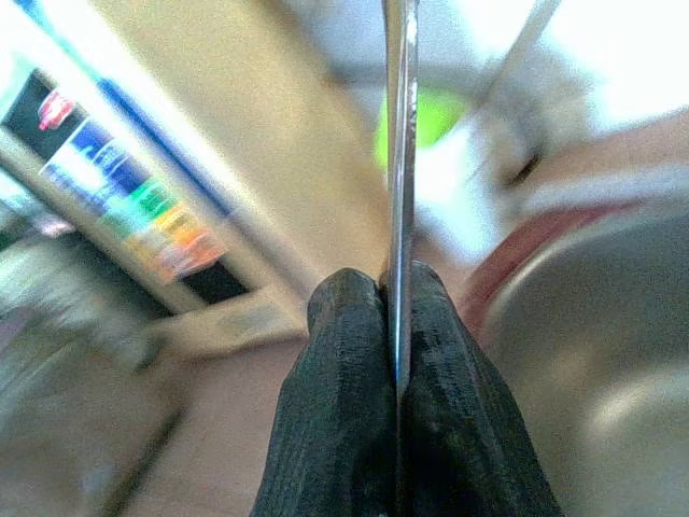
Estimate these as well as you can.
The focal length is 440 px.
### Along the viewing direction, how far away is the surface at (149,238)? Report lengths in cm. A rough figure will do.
roughly 27 centimeters

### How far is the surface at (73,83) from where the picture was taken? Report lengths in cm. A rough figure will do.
roughly 21 centimeters

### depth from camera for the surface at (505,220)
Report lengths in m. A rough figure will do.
roughly 0.27 meters

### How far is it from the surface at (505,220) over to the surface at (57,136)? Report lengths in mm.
roughly 266 millimeters

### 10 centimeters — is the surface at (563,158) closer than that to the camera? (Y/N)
N

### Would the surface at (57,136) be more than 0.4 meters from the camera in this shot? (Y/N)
N

